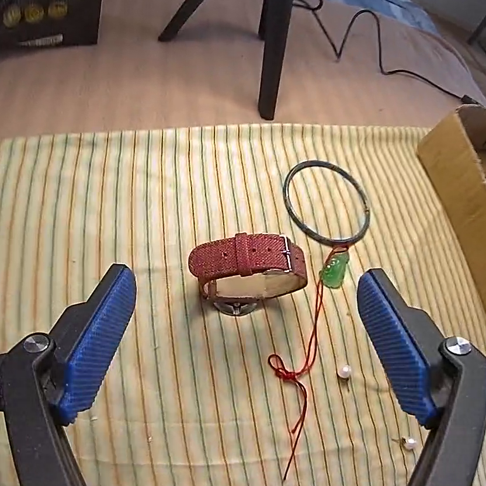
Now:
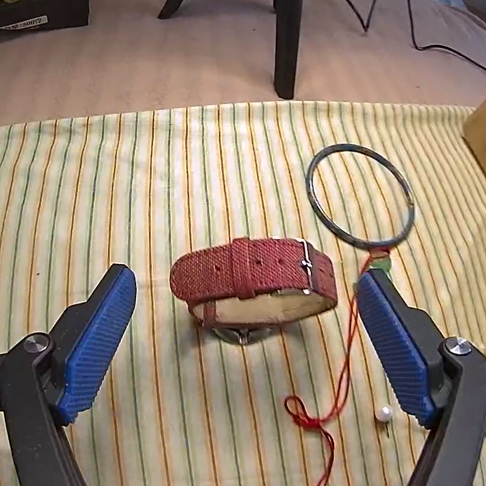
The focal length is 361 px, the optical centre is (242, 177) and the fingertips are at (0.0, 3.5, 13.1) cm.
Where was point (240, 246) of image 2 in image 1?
[241, 238]
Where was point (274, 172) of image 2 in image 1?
[258, 183]
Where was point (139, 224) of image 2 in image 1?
[155, 223]
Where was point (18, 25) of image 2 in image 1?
[36, 42]
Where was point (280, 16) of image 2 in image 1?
[268, 50]
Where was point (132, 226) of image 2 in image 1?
[149, 224]
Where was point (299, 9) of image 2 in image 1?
[284, 43]
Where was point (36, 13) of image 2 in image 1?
[53, 32]
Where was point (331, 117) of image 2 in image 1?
[304, 137]
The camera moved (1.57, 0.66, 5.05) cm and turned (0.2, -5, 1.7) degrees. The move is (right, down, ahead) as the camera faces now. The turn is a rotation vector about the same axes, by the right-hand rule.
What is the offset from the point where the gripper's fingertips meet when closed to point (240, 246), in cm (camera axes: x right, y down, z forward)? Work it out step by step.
Same point in image 1: (241, 238)
Lens distortion: small
Corrected for the turn = (241, 238) rotated by (-0.2, 5, -1.7) degrees = (274, 239)
Shift in x = 274 - 240 = 34 px
Pixels from centre = 274 - 242 = 32 px
Depth = (focal length * move right - pixels from centre * move ahead) / shift = (361 * 1.57 - 32 * 5.05) / 34 = (566.77 - 161.6) / 34 = 405.17 / 34 = 11.9 cm
Right of the camera = (x - centre x) * depth / focal length = (240 - 242) * 11.9 / 361 = -0.1 cm
Down from the camera = (y - centre y) * depth / focal length = (246 - 177) * 11.9 / 361 = 2.3 cm
From the fingertips = (right, down, depth) - fingertips = (-0.1, 2.3, 11.9) - (0.0, 3.5, 13.1) = (-0.1, -1.2, -1.2) cm
Between the fingers? maybe
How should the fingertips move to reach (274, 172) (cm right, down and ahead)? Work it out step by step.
Same point in image 1: (258, 183)
Lens distortion: small
Corrected for the turn = (258, 183) rotated by (-0.2, 5, -1.7) degrees = (290, 183)
Shift in x = 290 - 274 = 16 px
Pixels from centre = 290 - 242 = 48 px
Depth = (focal length * move right - pixels from centre * move ahead) / shift = (361 * 1.57 - 48 * 5.05) / 16 = (566.77 - 242.4) / 16 = 324.37 / 16 = 20.3 cm
Right of the camera = (x - centre x) * depth / focal length = (274 - 242) * 20.3 / 361 = 1.8 cm
Down from the camera = (y - centre y) * depth / focal length = (172 - 177) * 20.3 / 361 = -0.3 cm
From the fingertips = (right, down, depth) - fingertips = (1.8, -0.3, 20.3) - (0.0, 3.5, 13.1) = (1.8, -3.8, 7.2) cm
Between the fingers? no
